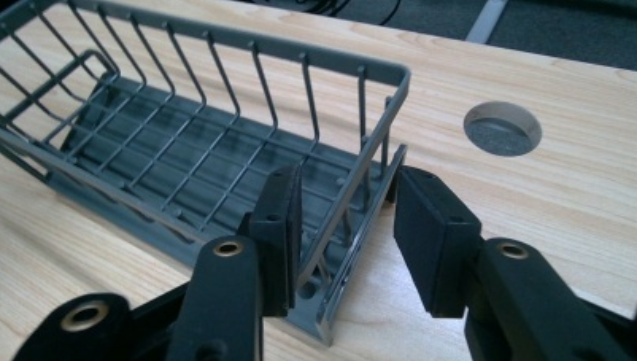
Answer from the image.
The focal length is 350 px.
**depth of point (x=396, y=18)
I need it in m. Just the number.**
1.363

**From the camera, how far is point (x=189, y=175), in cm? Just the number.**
20.5

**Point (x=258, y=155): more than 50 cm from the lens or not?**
No

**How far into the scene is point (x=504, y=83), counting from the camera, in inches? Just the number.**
10.1

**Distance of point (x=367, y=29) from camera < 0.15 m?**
No

